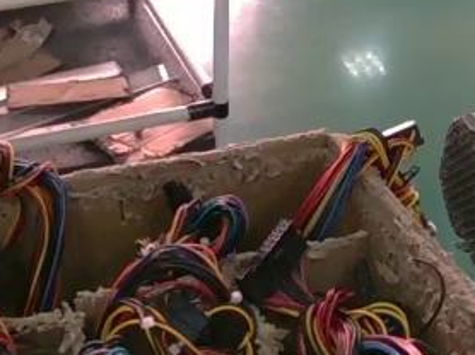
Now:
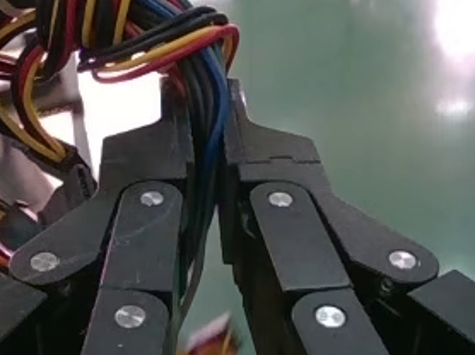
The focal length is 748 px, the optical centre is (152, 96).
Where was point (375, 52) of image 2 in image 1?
out of view
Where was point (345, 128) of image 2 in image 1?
[447, 33]
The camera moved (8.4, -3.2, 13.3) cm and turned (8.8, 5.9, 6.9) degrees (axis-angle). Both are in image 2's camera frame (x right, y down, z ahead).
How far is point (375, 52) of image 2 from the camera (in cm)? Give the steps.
In image 1: out of view, so can't triangulate
Depth by eye ≈ 317.2 cm
